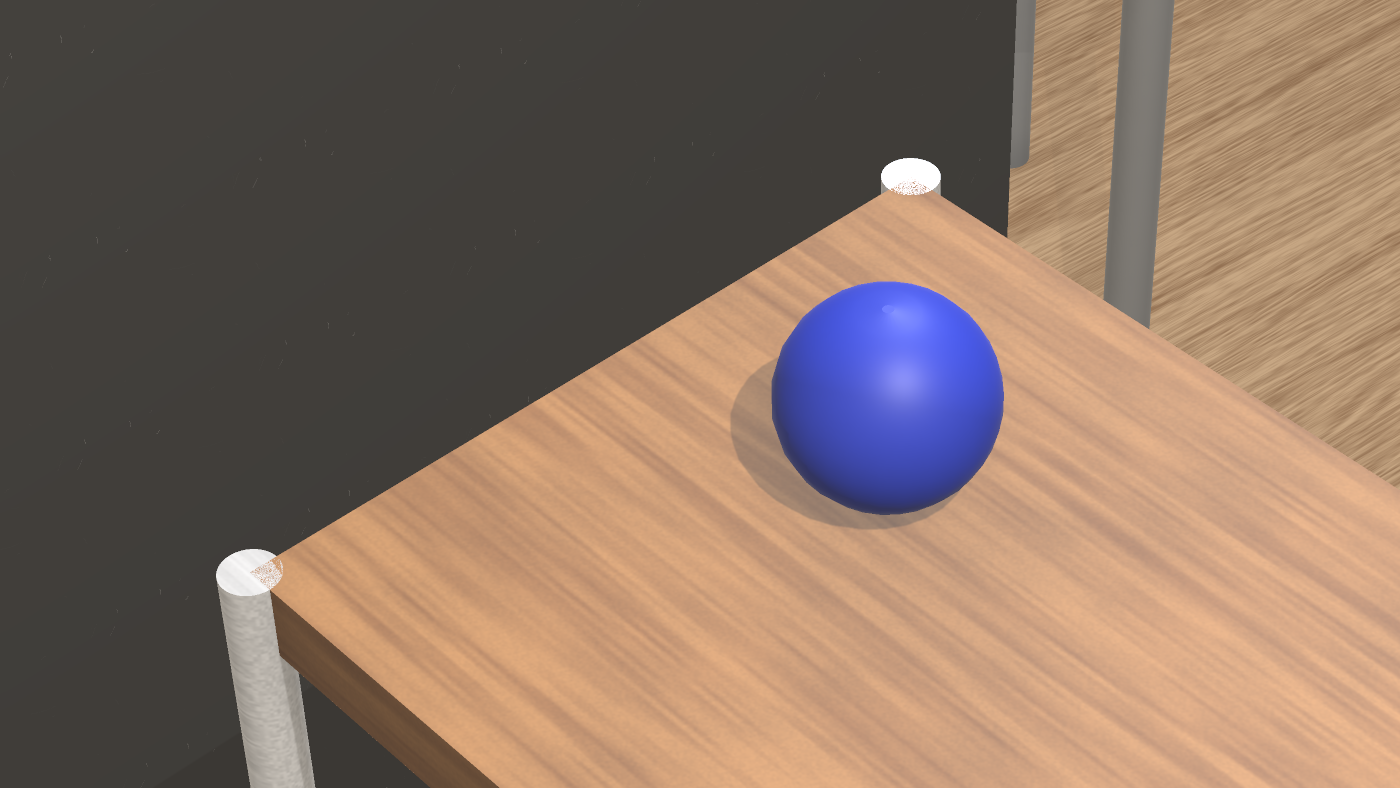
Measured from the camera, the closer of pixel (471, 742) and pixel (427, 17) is pixel (471, 742).
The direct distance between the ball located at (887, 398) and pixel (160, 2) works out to 26.8 cm.
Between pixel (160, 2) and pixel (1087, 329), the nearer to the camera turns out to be pixel (1087, 329).
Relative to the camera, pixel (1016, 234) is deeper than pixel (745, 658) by 182.4 cm.
